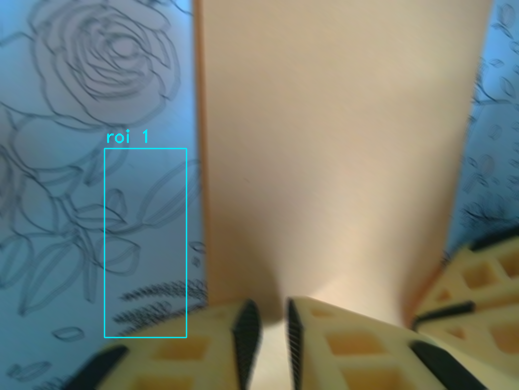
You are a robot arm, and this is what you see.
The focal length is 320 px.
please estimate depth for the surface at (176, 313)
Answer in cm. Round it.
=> 8 centimetres
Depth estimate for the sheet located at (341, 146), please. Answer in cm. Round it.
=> 9 centimetres
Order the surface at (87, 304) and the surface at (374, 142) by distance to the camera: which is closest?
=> The surface at (87, 304)
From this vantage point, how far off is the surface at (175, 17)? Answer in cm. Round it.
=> 7 centimetres
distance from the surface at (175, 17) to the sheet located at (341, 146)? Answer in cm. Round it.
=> 5 centimetres
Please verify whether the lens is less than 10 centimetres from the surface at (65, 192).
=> Yep
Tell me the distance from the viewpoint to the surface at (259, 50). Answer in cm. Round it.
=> 8 centimetres
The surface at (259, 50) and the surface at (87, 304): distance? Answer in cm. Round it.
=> 7 centimetres
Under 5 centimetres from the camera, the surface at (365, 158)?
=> Nope
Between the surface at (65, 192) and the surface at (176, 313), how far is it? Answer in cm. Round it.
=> 4 centimetres
